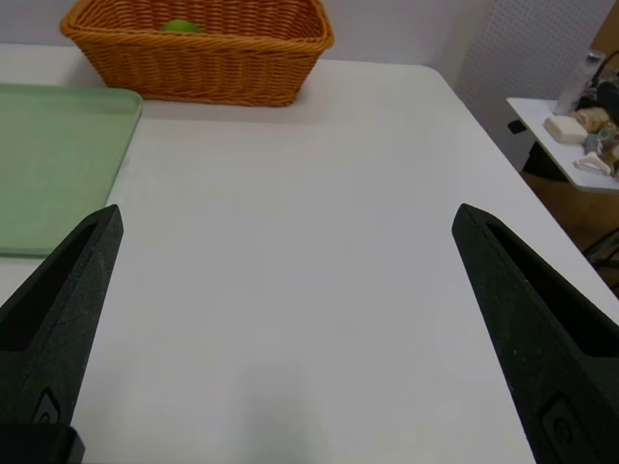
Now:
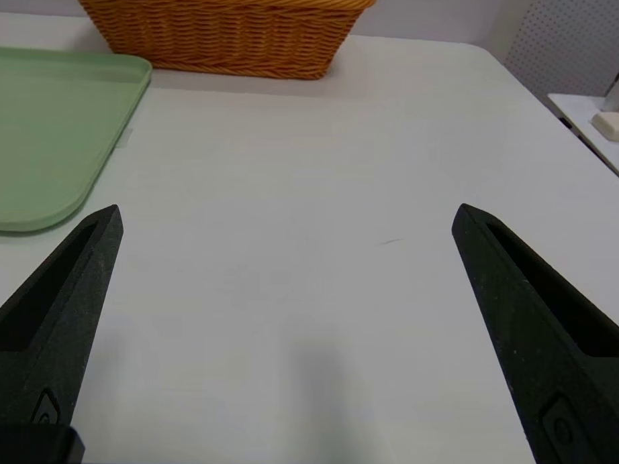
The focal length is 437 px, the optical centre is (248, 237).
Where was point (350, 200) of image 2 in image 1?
[312, 219]
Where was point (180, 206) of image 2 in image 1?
[174, 228]
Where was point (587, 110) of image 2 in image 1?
[541, 113]
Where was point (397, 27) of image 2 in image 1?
[359, 52]
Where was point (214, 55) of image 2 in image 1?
[197, 88]
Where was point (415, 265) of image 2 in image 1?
[361, 272]
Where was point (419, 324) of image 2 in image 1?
[361, 319]
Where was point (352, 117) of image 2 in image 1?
[316, 143]
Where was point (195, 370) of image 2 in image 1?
[191, 360]
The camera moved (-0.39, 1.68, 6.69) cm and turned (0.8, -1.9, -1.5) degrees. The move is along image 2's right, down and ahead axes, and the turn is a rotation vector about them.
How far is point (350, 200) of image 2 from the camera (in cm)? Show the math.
In image 1: (312, 219)
Lens distortion: small
Without the rotation = (312, 219) rotated by (-0.8, 1.9, 1.5) degrees = (327, 227)
Disparity in y = 227 - 200 = 27 px
Pixels from centre = 227 - 237 = -10 px
Depth = (focal length * move down - pixels from centre * move ahead) / disparity = (437 * 1.68 - (-10) * 6.69) / 27 = (734.16 - (-66.9)) / 27 = 801.06 / 27 = 29.7 cm
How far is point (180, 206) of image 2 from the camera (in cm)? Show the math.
In image 1: (174, 228)
Lens distortion: small
Without the rotation = (174, 228) rotated by (-0.8, 1.9, 1.5) degrees = (189, 232)
Disparity in y = 232 - 206 = 26 px
Pixels from centre = 232 - 237 = -5 px
Depth = (focal length * move down - pixels from centre * move ahead) / disparity = (437 * 1.68 - (-5) * 6.69) / 26 = (734.16 - (-33.45)) / 26 = 767.61 / 26 = 29.5 cm
